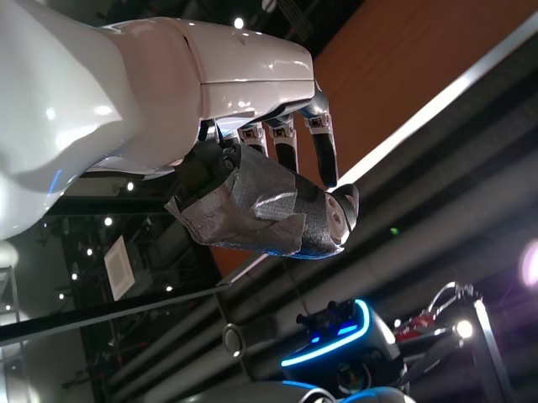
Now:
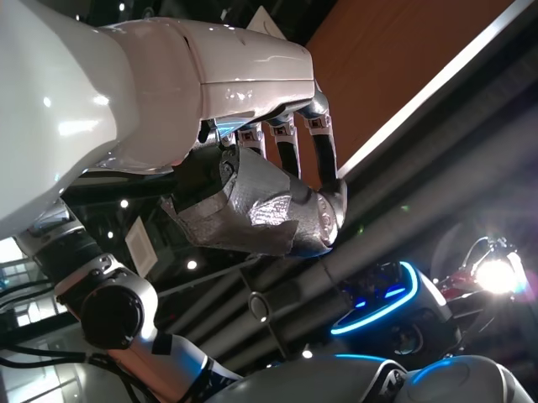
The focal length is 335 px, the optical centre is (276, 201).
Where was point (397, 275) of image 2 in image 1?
[350, 313]
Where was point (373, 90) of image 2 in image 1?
[346, 133]
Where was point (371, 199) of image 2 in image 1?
[355, 239]
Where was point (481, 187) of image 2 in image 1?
[460, 237]
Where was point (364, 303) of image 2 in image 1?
[318, 338]
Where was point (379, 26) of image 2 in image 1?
[355, 76]
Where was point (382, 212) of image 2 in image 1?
[364, 253]
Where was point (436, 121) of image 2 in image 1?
[421, 169]
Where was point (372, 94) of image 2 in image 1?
[345, 137]
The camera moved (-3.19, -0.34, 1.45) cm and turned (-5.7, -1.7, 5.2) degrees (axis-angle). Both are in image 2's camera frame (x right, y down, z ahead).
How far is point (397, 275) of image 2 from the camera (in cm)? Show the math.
Same point in image 1: (350, 313)
Lens distortion: small
Without the rotation = (350, 313) rotated by (5.7, 1.7, -5.2) degrees = (367, 270)
Disparity in x = 367 − 397 = -30 px
Pixels from centre = 367 − 276 = 91 px
Depth = (focal length × move right − pixels from centre × move ahead) ÷ disparity = (335 × (-3.19) − 91 × 1.45) ÷ (-30) = (-1068.65 − 131.95) ÷ (-30) = -1200.6 ÷ (-30) = 40.0 cm
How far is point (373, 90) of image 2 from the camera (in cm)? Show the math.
Same point in image 1: (346, 133)
Lens distortion: small
Without the rotation = (346, 133) rotated by (5.7, 1.7, -5.2) degrees = (350, 90)
Disparity in x = 350 − 373 = -23 px
Pixels from centre = 350 − 276 = 74 px
Depth = (focal length × move right − pixels from centre × move ahead) ÷ disparity = (335 × (-3.19) − 74 × 1.45) ÷ (-23) = (-1068.65 − 107.3) ÷ (-23) = -1175.95 ÷ (-23) = 51.1 cm
